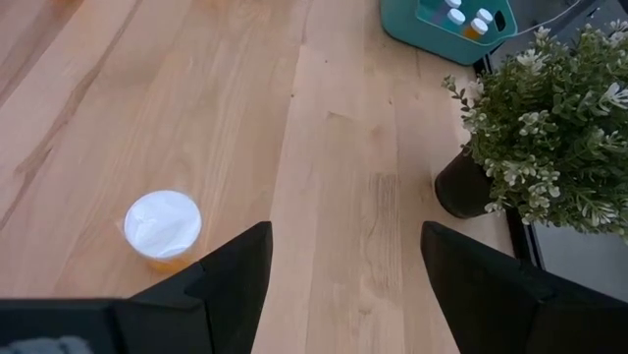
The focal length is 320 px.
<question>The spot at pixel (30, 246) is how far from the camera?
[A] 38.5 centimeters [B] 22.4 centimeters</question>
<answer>[B]</answer>
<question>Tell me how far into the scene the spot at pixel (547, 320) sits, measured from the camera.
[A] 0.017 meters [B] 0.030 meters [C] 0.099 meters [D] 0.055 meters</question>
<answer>[D]</answer>
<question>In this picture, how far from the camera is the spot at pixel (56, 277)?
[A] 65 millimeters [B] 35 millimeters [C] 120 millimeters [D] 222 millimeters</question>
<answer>[D]</answer>
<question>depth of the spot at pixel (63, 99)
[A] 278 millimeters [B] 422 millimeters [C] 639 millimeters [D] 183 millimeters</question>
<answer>[A]</answer>
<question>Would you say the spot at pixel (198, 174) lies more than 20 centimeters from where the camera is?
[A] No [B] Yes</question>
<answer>[B]</answer>
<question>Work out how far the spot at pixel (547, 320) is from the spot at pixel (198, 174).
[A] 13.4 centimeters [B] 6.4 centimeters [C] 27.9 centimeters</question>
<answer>[C]</answer>
